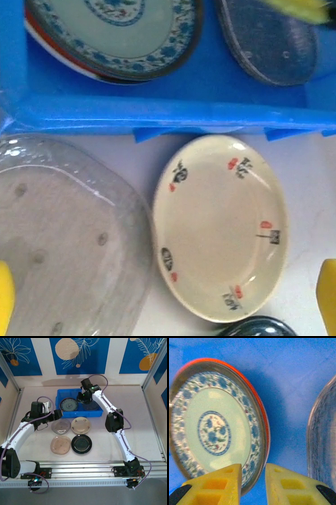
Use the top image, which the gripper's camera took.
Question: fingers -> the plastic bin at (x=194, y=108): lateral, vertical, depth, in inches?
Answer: Right 0.7 inches; up 0.3 inches; forward 4.4 inches.

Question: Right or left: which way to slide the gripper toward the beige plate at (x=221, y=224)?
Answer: Right.

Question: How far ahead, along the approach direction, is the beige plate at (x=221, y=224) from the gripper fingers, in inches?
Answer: 7.2 inches.

